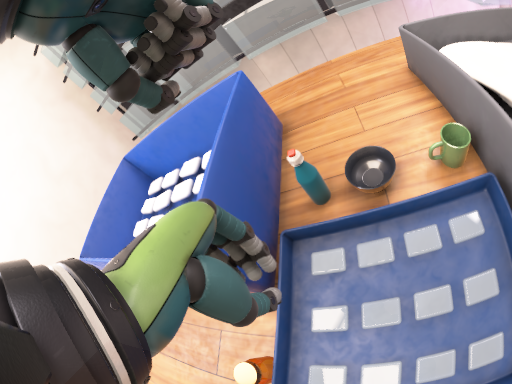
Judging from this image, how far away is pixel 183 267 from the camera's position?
3.36 inches

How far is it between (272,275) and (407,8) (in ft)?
7.331

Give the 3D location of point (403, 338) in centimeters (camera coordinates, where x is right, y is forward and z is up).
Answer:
(26.3, 26.3, -26.1)

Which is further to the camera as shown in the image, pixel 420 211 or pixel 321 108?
pixel 321 108

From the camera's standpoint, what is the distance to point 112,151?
6.560 feet

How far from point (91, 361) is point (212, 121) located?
2.845 feet

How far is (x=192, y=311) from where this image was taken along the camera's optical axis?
579 mm

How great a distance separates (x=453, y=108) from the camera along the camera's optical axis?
0.371 m

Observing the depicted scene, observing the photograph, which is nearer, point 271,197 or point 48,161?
point 271,197

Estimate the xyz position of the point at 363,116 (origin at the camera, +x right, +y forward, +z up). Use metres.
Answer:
(0.334, 0.594, 0.235)

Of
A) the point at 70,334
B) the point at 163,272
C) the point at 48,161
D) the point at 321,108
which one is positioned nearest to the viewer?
the point at 70,334

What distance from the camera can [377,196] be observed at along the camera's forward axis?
1.480ft

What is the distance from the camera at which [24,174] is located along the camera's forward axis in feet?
3.655

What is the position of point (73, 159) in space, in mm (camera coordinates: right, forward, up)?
(-1776, 1584, 316)

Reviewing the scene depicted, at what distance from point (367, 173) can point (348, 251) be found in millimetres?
200

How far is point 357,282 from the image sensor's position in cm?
37.6

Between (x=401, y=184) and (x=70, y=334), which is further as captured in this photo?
(x=401, y=184)

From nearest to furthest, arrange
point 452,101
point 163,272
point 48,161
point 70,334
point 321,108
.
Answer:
point 70,334 < point 163,272 < point 452,101 < point 321,108 < point 48,161

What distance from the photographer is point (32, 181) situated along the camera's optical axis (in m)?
1.180

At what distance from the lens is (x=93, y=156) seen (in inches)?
70.40

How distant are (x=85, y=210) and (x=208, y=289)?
2.200 meters

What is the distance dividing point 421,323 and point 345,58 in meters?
1.029

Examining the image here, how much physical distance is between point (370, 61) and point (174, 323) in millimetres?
1014
